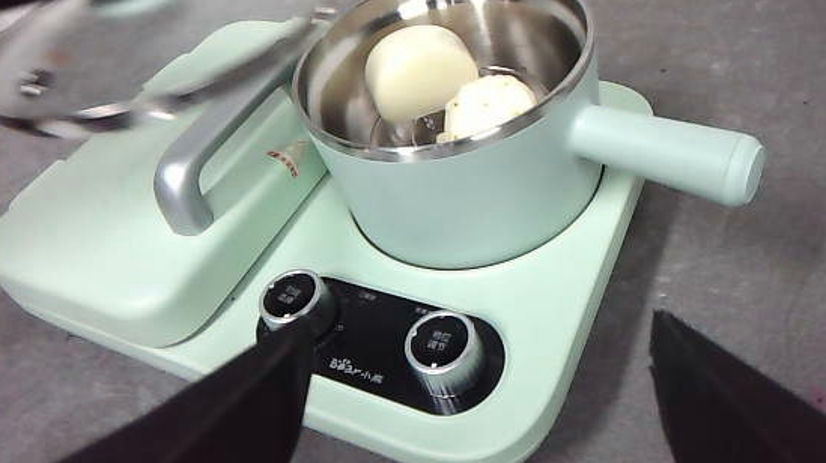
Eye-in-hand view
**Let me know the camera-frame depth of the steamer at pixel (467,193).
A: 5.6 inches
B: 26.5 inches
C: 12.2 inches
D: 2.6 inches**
C

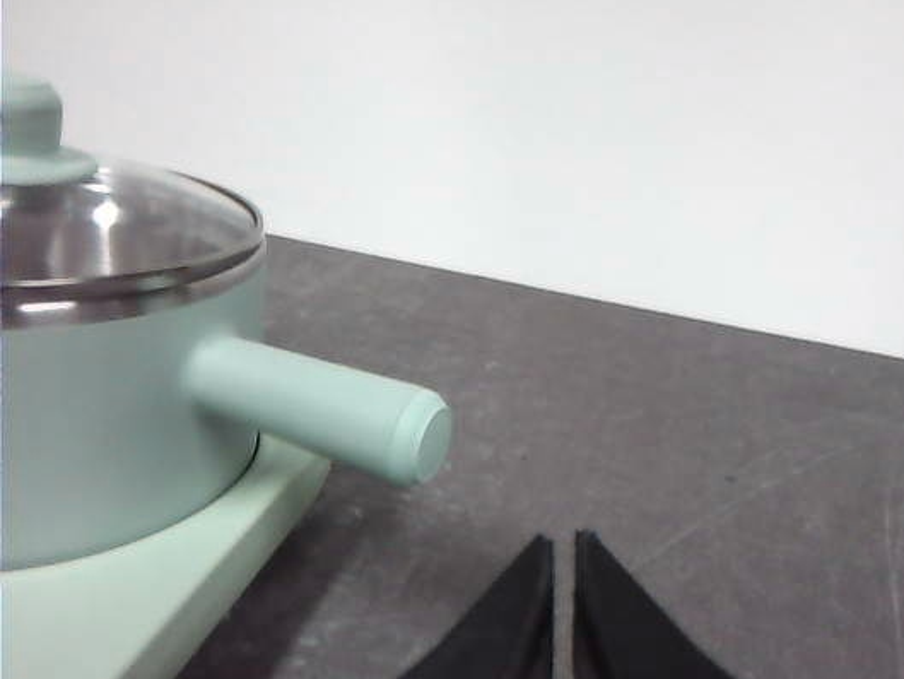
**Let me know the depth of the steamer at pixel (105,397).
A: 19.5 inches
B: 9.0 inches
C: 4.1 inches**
B

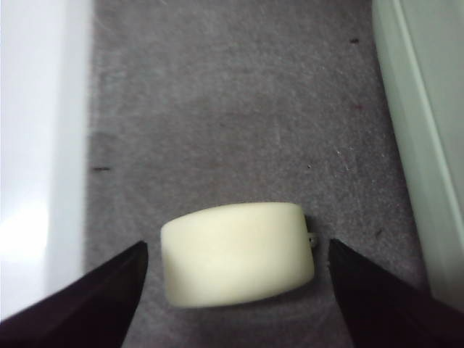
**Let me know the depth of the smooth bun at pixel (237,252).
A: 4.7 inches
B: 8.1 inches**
A

